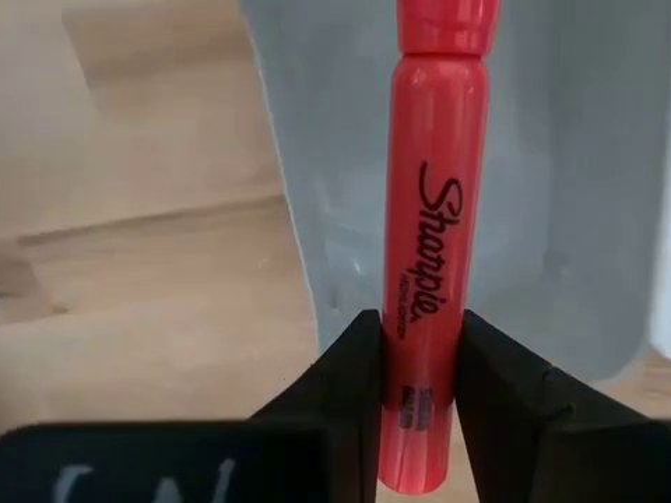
[INFO] measured depth of the spot at pixel x=232, y=173: 9 inches.
[INFO] Distance (the spot at pixel x=481, y=56, the spot at pixel x=201, y=144): 7 inches.
[INFO] farther one between the spot at pixel x=475, y=127 and the spot at pixel x=201, y=144: The spot at pixel x=201, y=144.
[INFO] camera range to the spot at pixel x=271, y=127: 8 inches.
[INFO] the spot at pixel x=481, y=56 camera depth: 3 inches.
